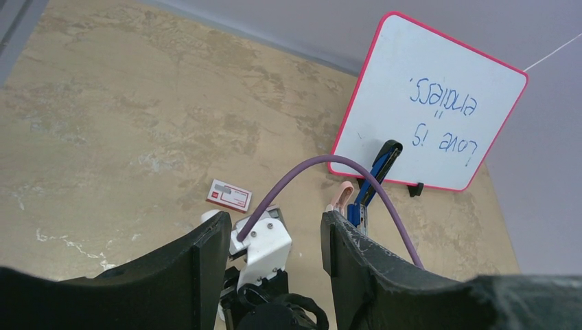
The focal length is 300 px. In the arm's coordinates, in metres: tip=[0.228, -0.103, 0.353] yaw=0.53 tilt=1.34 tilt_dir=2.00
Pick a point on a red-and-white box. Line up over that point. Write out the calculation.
Red-and-white box: pixel (227, 195)
Going straight down, the gripper lands at: (194, 287)
Offset right in the picture ≈ 0.030 m
Offset up in the picture ≈ 0.141 m
Picture right, in the arm's axes = (cos(yaw), sin(yaw)) = (cos(0.53), sin(0.53)) = (0.863, 0.506)
Picture up, in the arm's axes = (-sin(yaw), cos(yaw)) = (-0.506, 0.863)
Move = offset right × picture right + offset up × picture up = 0.030 × (0.863, 0.506) + 0.141 × (-0.506, 0.863) = (-0.045, 0.137) m
New position = tip + move = (0.228, -0.103) + (-0.045, 0.137) = (0.183, 0.034) m
Length of the move = √((-0.045)² + 0.137²) = 0.144 m
Lined up before the move (within 0.02 m)? 0.144 ≥ 0.02, so no
